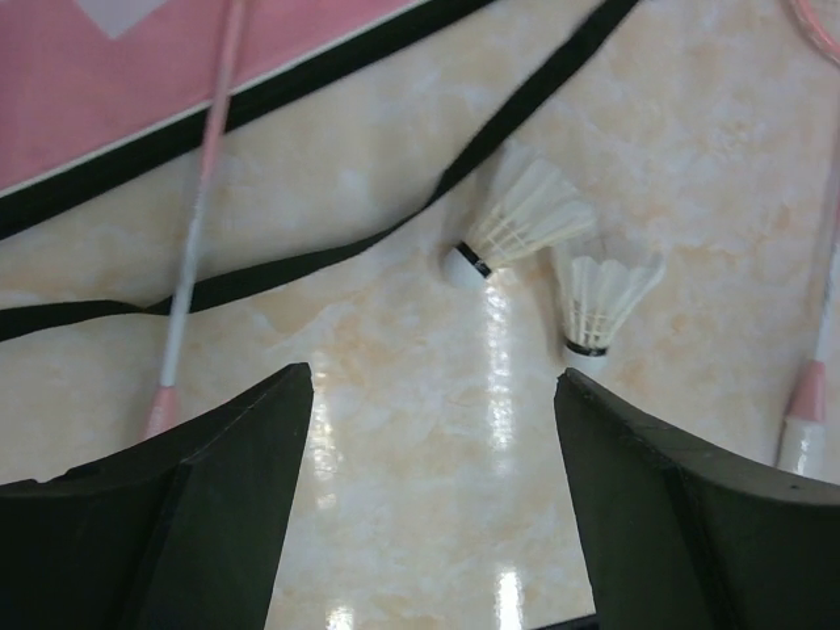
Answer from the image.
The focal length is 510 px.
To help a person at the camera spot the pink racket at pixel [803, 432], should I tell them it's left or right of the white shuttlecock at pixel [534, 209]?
right
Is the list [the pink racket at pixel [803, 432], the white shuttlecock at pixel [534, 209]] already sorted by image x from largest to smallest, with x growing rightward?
yes
